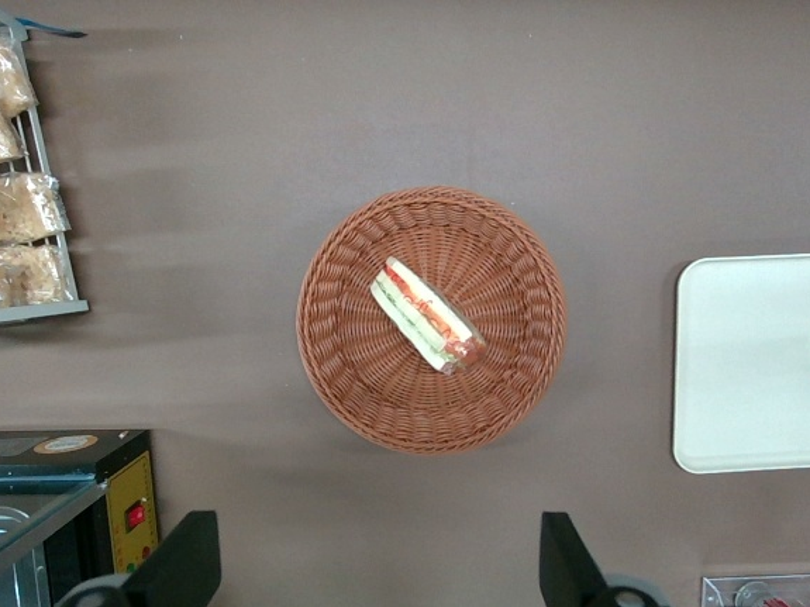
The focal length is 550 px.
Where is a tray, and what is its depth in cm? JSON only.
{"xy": [759, 366], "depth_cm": 65.0}
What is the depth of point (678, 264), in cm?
62.9
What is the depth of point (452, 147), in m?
0.603
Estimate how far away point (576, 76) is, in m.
0.595
